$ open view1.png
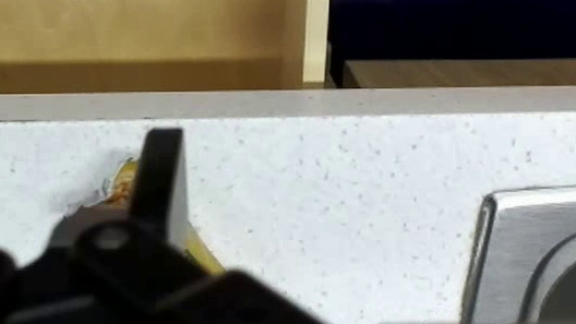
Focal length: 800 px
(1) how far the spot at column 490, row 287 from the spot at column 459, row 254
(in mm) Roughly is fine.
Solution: 27 millimetres
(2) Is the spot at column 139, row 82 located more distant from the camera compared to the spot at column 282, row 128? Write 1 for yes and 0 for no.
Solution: 1
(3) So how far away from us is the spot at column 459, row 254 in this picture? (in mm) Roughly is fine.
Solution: 442 millimetres
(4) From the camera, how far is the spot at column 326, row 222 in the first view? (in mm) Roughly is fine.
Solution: 421 millimetres
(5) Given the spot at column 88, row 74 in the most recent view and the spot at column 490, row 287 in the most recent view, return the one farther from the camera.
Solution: the spot at column 88, row 74 in the most recent view
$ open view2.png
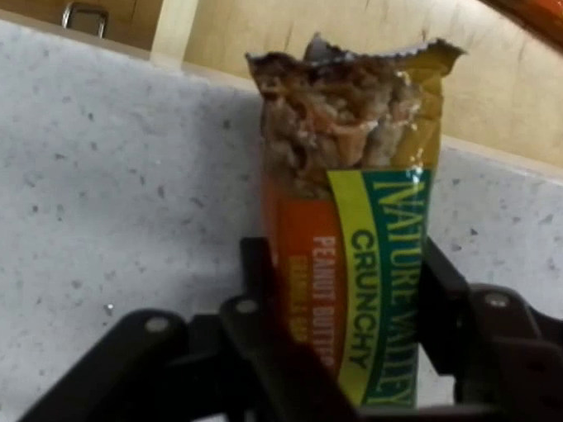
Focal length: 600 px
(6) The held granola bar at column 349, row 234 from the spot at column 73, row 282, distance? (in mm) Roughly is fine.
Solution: 86 millimetres
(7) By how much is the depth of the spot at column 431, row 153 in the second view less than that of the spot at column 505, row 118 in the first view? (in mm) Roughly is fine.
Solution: 268 millimetres
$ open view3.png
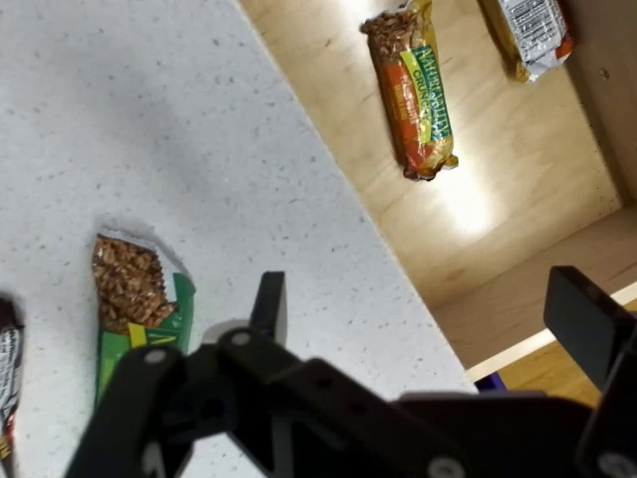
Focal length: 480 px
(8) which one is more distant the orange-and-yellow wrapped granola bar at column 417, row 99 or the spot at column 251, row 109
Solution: the orange-and-yellow wrapped granola bar at column 417, row 99
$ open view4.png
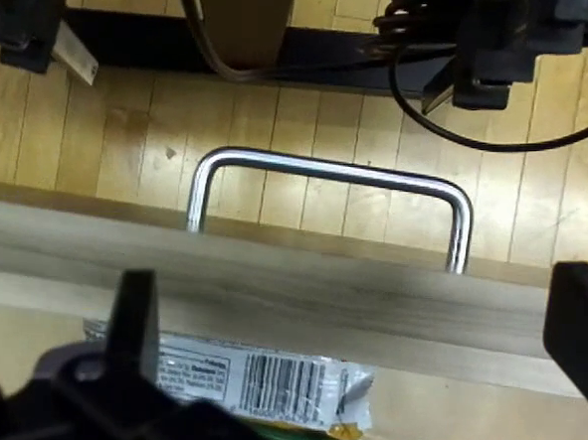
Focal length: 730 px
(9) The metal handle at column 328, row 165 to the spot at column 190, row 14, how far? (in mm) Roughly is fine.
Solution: 78 millimetres
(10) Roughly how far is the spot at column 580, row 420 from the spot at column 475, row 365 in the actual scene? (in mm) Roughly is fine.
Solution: 127 millimetres
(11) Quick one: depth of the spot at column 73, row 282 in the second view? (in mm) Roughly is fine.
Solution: 174 millimetres
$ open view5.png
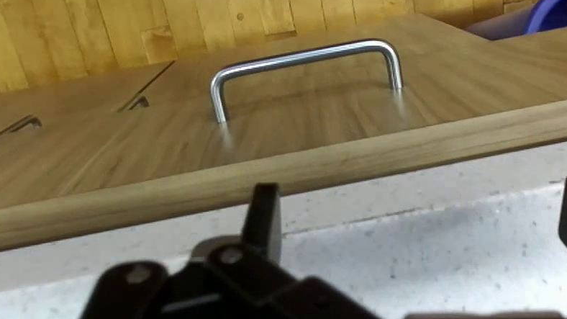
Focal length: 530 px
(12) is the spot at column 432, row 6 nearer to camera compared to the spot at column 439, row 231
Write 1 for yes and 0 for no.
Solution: 0
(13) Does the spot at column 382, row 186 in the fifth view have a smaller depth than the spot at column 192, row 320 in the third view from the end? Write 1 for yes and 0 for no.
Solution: 1
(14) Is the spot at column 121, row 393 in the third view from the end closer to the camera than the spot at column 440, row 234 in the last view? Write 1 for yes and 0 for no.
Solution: 1
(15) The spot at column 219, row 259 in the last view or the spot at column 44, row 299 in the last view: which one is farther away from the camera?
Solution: the spot at column 44, row 299 in the last view
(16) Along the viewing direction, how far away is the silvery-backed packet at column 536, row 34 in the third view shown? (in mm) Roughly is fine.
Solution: 334 millimetres
